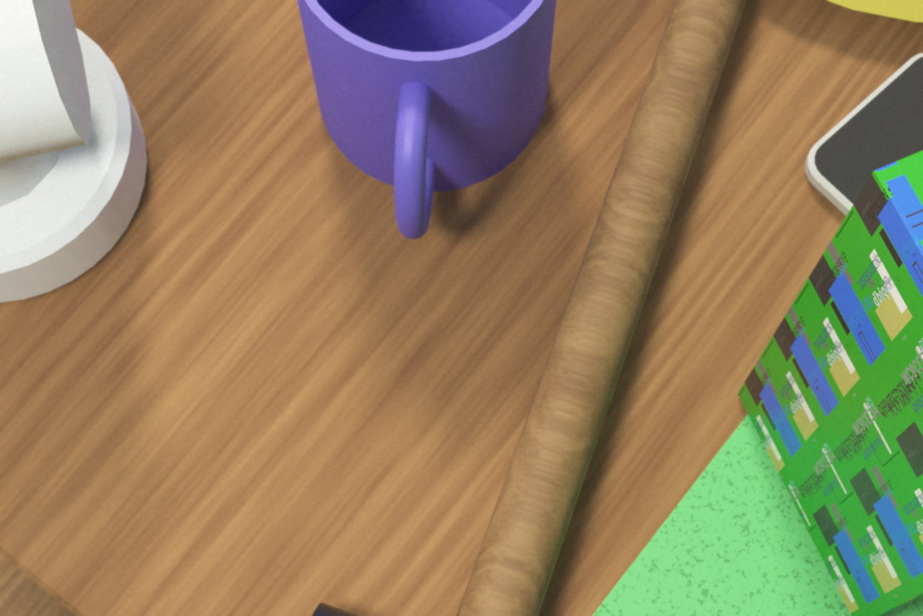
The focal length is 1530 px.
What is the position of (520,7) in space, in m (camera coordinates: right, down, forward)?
(0.022, -0.111, 0.563)

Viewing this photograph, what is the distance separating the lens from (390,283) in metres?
0.55

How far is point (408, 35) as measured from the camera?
575mm

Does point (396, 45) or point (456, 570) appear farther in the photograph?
point (396, 45)

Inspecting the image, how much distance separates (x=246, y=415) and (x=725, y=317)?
0.566ft

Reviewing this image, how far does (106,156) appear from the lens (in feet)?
1.73

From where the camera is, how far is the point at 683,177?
54.0 cm

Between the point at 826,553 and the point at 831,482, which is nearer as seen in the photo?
the point at 831,482

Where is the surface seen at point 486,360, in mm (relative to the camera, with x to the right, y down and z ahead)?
(9, 18, 538)

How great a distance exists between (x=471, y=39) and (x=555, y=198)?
0.07m

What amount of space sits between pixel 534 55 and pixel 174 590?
21.4cm

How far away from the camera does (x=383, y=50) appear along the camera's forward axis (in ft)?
1.52

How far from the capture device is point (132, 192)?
543 millimetres

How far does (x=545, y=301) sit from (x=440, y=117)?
0.08 meters

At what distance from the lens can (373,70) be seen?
1.561 ft

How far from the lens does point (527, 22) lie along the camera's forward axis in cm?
46.9

